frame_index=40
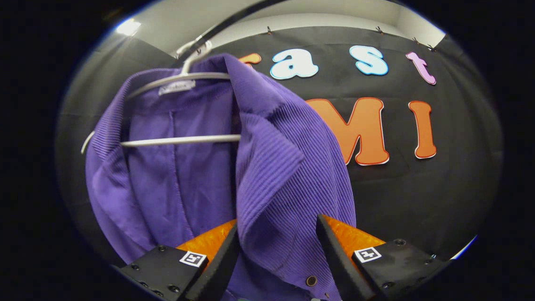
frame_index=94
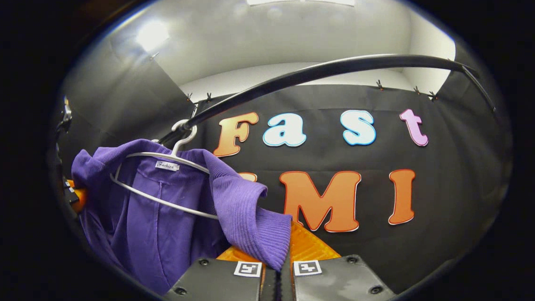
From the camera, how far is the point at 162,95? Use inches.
34.9 in
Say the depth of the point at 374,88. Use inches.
30.6 in
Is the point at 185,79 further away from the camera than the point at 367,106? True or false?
true
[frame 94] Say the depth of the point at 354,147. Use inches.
25.1 in
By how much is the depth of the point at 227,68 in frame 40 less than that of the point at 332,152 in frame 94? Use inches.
19.8 in
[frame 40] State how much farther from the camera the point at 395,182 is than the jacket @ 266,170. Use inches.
13.4 in
